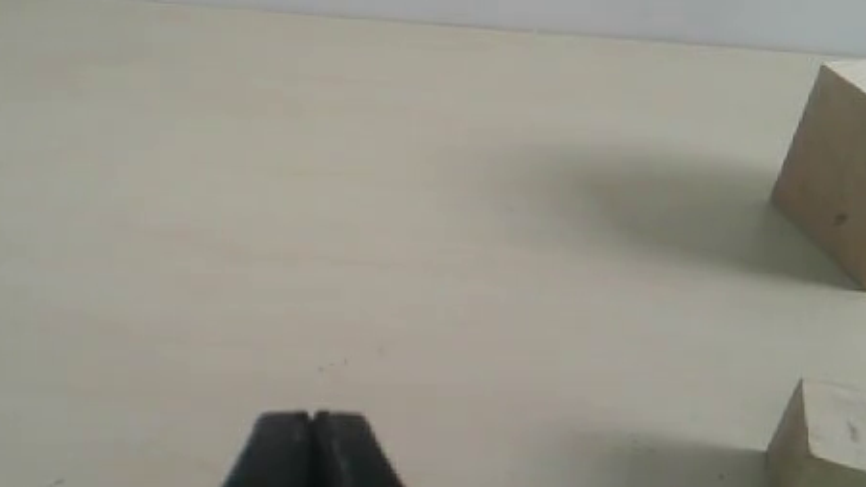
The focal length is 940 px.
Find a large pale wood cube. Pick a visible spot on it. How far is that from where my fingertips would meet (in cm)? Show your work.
Where the fingertips would meet: pixel (323, 482), depth ≈ 12.0 cm
Large pale wood cube: pixel (849, 185), depth ≈ 44.1 cm
Forward = object depth − fingertip depth = 44.1 − 12.0 = 32.1 cm
Right of the fingertips ≈ 24.7 cm
Down from the fingertips ≈ -5.2 cm
Straight-line distance = √(forward² + right² + down²) = √(32.1² + 24.7² + (-5.2)²) = 40.8 cm
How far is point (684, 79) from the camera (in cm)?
61.0
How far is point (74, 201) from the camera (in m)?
0.470
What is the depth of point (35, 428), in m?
0.349
